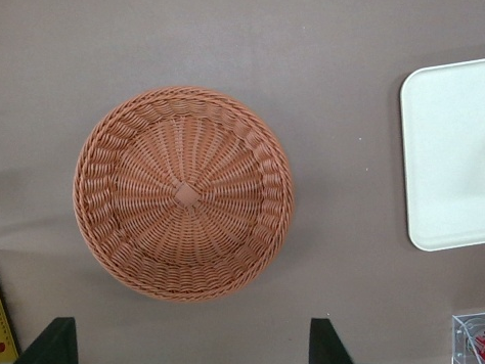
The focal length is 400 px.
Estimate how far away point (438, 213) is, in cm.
58.7
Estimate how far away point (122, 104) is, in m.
0.500
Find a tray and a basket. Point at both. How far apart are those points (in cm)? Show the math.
Tray: at (458, 151), depth ≈ 56.9 cm
Basket: at (100, 192), depth ≈ 55.3 cm
Gap in the image plane ≈ 51.4 cm
Depth gap = 56.9 − 55.3 = 1.6 cm
Distance = √(gap in the image plane² + depth gap²) = √(51.4² + 1.6²) = 51.4 cm
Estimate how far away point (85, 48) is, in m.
0.542
